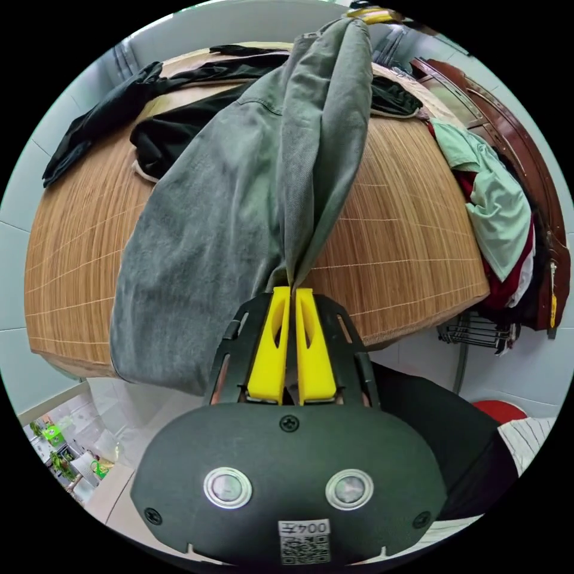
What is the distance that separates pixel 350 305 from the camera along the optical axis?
8.85 inches

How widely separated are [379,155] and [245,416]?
0.45 metres

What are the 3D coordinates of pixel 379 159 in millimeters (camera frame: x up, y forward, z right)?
(281, 260, 190)

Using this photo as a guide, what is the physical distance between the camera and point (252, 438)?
41 mm

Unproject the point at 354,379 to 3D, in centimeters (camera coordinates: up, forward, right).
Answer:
(-3.8, 6.5, 2.8)

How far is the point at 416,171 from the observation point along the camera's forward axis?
281 mm

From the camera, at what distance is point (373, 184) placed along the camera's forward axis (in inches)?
9.83

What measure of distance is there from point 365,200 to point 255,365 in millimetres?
292

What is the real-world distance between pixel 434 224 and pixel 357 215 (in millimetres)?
225

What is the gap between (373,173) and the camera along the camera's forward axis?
252 millimetres

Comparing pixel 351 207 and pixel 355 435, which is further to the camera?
pixel 351 207

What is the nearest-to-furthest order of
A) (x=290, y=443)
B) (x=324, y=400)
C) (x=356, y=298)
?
(x=290, y=443) → (x=324, y=400) → (x=356, y=298)

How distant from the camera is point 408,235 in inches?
10.08

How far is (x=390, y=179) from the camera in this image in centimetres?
26.0

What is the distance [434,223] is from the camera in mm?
277

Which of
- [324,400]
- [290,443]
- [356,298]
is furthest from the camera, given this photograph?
[356,298]

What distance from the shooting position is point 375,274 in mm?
237

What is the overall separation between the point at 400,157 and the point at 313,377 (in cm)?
48.9

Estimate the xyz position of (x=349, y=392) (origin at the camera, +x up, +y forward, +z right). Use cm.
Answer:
(-4.2, 6.1, 2.5)

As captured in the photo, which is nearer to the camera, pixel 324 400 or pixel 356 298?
pixel 324 400

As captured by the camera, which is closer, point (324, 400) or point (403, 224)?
point (324, 400)

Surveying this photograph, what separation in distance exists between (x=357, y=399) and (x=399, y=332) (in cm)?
23.5

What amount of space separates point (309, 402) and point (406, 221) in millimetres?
340
